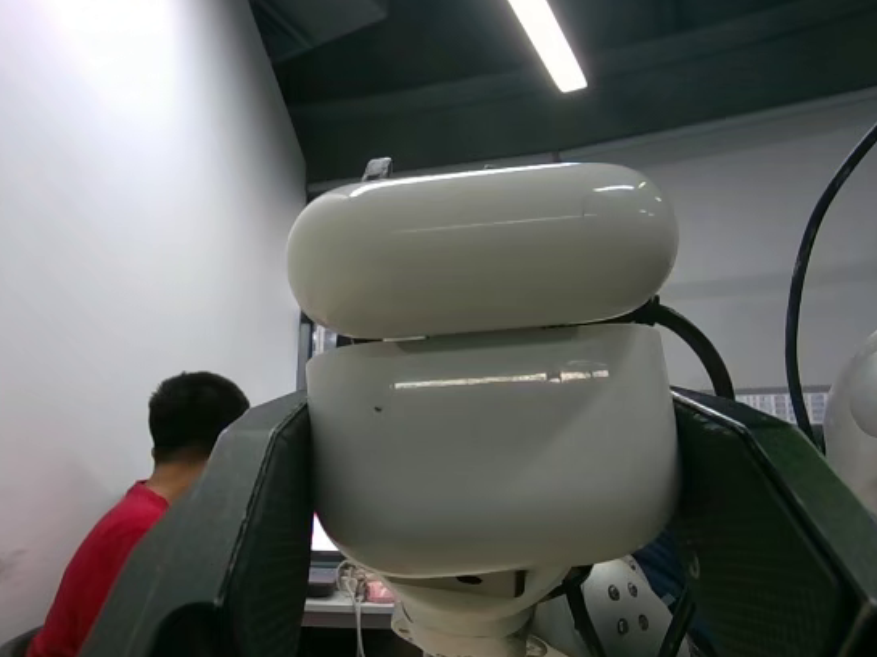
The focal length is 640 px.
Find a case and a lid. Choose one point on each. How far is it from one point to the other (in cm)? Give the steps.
Case: at (485, 437), depth: about 8.7 cm
Lid: at (481, 247), depth: about 8.1 cm
Offset across the image: about 2.5 cm
Depth offset = 8.7 - 8.1 = 0.6 cm
Total distance = sqrt(offset across the image^2 + depth offset^2) = sqrt(2.5^2 + 0.6^2) = 2.6 cm
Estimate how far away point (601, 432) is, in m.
0.085
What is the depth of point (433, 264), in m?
0.082
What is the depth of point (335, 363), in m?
0.092
